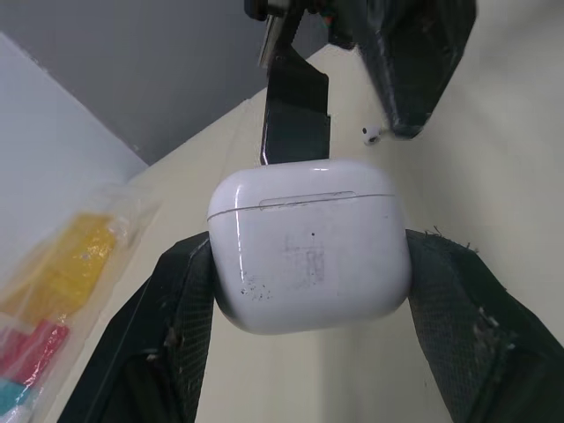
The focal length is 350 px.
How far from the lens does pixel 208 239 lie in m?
0.092

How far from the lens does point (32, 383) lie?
383 mm

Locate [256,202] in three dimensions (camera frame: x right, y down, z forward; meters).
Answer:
(-0.007, -0.003, 0.087)

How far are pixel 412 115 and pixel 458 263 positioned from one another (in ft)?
0.118

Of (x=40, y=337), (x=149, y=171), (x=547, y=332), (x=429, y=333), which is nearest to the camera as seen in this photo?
(x=547, y=332)

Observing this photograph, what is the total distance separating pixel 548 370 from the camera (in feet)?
0.185

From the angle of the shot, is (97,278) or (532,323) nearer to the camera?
(532,323)

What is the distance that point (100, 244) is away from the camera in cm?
54.2

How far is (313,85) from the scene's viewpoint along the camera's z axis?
15.1 centimetres

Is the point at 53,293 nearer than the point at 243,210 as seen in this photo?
No

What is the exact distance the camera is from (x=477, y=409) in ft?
0.209

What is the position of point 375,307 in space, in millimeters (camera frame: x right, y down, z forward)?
(23, 23, 85)

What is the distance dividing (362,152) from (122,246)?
418mm

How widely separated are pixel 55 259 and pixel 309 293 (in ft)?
1.758

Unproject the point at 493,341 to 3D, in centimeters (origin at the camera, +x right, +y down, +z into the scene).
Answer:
(3.7, 2.3, 6.0)

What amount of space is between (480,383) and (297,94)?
4.69 inches

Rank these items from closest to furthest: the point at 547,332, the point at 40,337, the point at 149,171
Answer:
1. the point at 547,332
2. the point at 40,337
3. the point at 149,171

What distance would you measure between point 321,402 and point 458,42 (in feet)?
0.531

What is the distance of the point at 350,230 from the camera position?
0.283ft

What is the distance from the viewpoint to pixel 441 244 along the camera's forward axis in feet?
0.267

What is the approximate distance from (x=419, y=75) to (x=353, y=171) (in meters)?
0.028

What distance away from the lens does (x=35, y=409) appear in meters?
0.357

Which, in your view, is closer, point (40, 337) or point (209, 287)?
point (209, 287)
